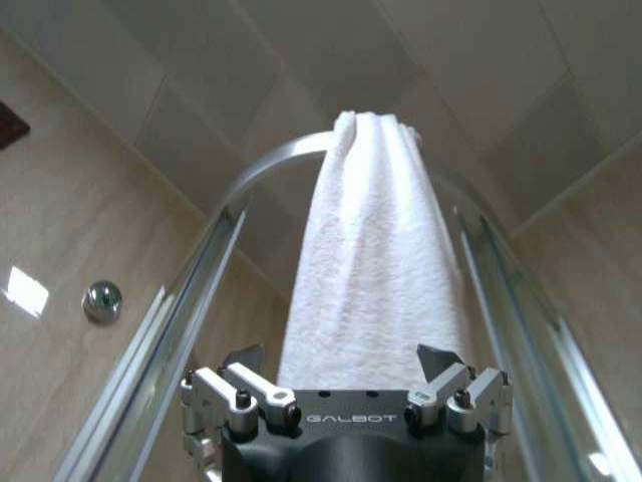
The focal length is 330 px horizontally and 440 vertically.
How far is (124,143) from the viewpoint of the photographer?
1204 mm

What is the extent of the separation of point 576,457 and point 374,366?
38.4 centimetres

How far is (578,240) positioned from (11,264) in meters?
1.615

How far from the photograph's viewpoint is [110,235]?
40.47 inches

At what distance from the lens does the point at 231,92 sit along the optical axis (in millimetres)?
1086

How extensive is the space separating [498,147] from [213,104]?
0.967 metres

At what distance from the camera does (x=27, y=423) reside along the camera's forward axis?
0.714 m

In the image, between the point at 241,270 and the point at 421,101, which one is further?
the point at 241,270

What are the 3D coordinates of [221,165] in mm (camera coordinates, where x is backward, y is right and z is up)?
(-1211, -382, 221)

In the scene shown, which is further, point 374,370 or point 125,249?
point 125,249

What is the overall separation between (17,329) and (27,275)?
113 mm

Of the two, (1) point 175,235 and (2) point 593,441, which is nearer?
(2) point 593,441

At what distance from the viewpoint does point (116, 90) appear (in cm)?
112.2

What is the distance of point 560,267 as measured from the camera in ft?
3.410

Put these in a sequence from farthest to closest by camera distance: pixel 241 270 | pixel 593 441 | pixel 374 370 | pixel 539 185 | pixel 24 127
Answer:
pixel 241 270 → pixel 539 185 → pixel 24 127 → pixel 593 441 → pixel 374 370

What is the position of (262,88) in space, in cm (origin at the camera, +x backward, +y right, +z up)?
(-107.2, -20.3, 38.4)

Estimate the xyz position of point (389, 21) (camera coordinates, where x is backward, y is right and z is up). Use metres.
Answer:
(-0.950, 0.191, 0.487)

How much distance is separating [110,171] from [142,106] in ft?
0.657

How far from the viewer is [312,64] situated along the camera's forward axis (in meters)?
1.023

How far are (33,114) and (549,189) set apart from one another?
5.598 feet

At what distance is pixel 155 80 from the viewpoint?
1092mm

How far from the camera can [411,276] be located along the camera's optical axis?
1.140ft

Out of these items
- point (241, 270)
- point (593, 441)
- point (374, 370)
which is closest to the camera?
point (374, 370)
